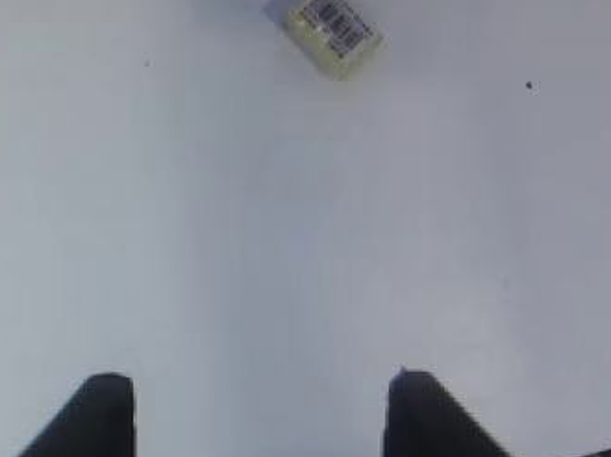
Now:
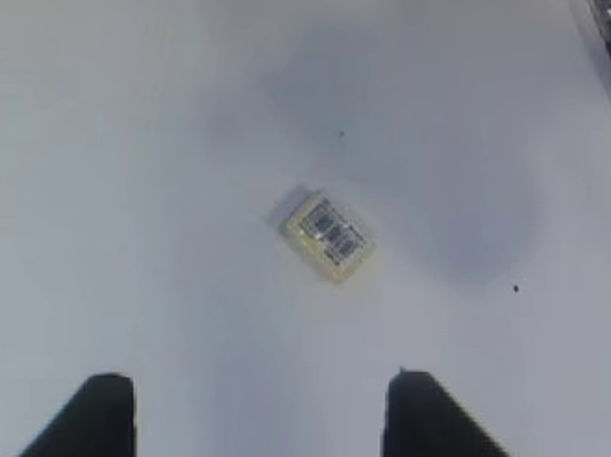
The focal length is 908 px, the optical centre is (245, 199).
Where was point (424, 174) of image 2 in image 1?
out of view
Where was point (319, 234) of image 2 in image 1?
[322, 24]
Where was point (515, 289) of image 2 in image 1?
[527, 86]
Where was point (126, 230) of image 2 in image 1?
[115, 20]
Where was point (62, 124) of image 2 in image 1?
out of view
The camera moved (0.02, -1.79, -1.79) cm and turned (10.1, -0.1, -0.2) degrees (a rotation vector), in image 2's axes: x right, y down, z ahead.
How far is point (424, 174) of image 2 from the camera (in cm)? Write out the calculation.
In image 1: out of view, so can't triangulate
Estimated depth ~ 37.2 cm
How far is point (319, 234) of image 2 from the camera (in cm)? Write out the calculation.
In image 1: (322, 24)
Lens distortion: small
Corrected for the turn = (322, 24) rotated by (-10.1, 0.1, 0.2) degrees = (323, 186)
Disparity in y = 186 - 234 = -48 px
Pixels from centre = 186 - 199 = -13 px
Depth = (focal length * move down - pixels from centre * move ahead) / disparity = (908 * (-1.79) - (-13) * (-1.79)) / (-48) = (-1625.32 - 23.27) / (-48) = -1648.59 / (-48) = 34.3 cm
